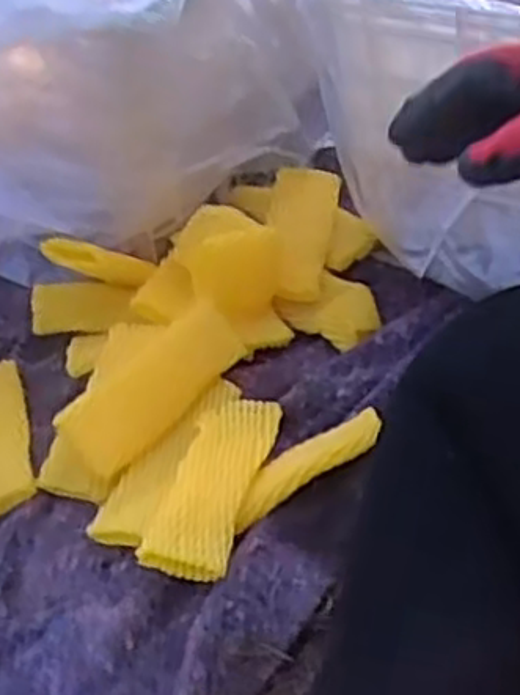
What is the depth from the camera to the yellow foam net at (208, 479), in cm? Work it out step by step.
Edges: (242, 400), (174, 576)
Real size parallel to the image plane: about 13.3 cm
Size in pixels = sqrt((242 - 174)^2 + (576 - 400)^2) = 189 px
Focal length: about 1030 px
Distance = focal length * real size / size in pixels = 1030 * 13.3 / 189 = 72.5 cm
